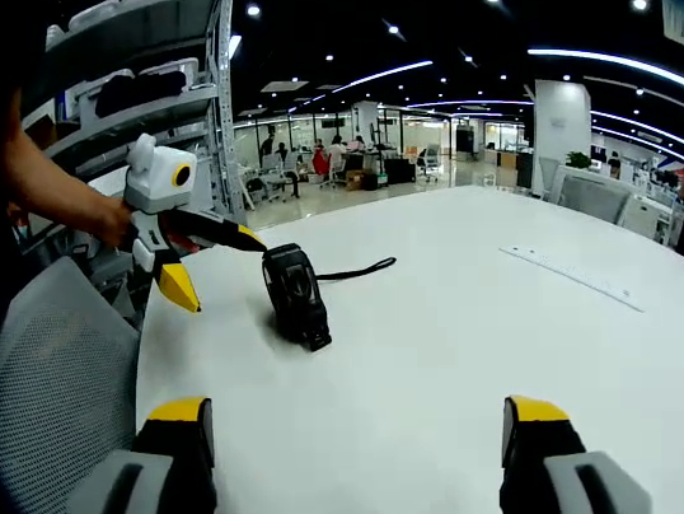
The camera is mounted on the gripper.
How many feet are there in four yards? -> There are 12 feet in four yards.
Need the farther of the point at <476, 136> and the tape measure located at <295, 294> from the camera. -> the point at <476, 136>
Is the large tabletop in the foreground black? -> No
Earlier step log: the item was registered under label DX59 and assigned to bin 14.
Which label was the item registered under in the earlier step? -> The item was registered under label DX59.
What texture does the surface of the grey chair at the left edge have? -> A fine mesh
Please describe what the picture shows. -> A hand-held gripper with yellow-tipped fingers is beside a black tape measure on a white table, with a ruler to the right and an open office in the background.
